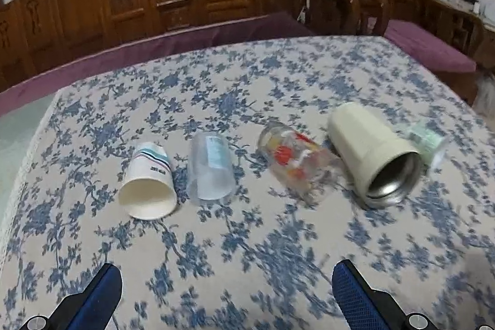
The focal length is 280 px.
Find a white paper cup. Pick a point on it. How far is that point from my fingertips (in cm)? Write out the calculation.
Where the fingertips would meet: pixel (227, 260), depth ≈ 13.1 cm
White paper cup: pixel (149, 188), depth ≈ 31.2 cm
Ahead = object depth - fingertip depth = 31.2 - 13.1 = 18.1 cm
Right of the fingertips ≈ -9.0 cm
Down from the fingertips ≈ -3.4 cm
Distance = sqrt(ahead^2 + right^2 + down^2) = sqrt(18.1^2 + (-9.0)^2 + (-3.4)^2) = 20.5 cm
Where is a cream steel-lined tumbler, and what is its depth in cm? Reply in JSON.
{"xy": [374, 152], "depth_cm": 27.8}
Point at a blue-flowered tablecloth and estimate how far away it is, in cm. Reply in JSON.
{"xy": [228, 288], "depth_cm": 27.8}
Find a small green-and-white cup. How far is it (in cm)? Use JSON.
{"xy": [428, 143], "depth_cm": 32.1}
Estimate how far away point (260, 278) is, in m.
0.280
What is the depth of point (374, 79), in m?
0.521
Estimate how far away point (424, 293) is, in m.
0.240
